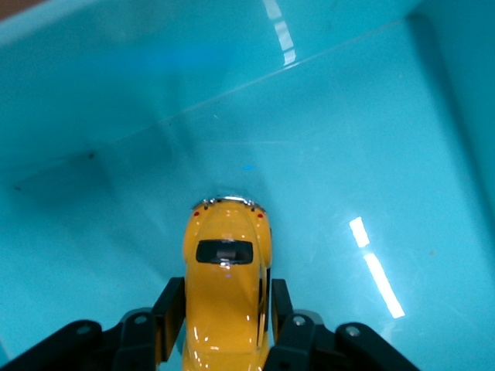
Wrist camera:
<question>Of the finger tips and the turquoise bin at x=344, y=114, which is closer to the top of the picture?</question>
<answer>The turquoise bin at x=344, y=114 is nearer the top of the picture than the finger tips.</answer>
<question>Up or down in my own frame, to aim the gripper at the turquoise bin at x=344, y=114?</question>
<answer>It's up in the gripper's frame.</answer>
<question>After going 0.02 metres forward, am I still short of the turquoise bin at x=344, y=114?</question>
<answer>nope</answer>
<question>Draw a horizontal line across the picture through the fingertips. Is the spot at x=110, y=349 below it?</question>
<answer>Yep.</answer>
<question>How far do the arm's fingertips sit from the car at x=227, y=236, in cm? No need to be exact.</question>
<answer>Estimated at 5 centimetres.</answer>
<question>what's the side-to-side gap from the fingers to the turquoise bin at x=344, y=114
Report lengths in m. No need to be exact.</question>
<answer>For the turquoise bin at x=344, y=114: 0.06 metres right.</answer>
